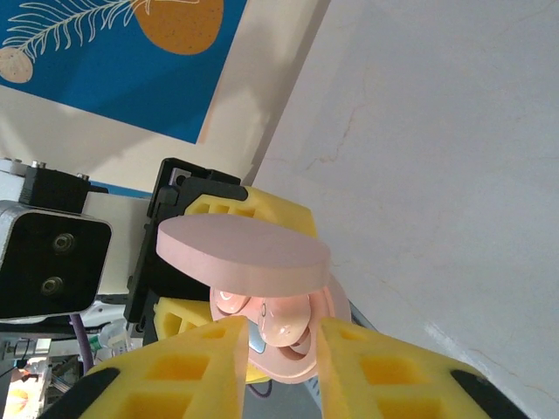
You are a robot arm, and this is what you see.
Along the tool axis, the earbud located at column 284, row 318 sits beyond the tool tip by 0.5 cm.
Aligning the TCP with the pink lid located at column 236, row 253 requires a shift to the left.
The alignment correction needed for the pink charging case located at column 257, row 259 in the end effector's frame is 0.6 cm left and 2.3 cm up.
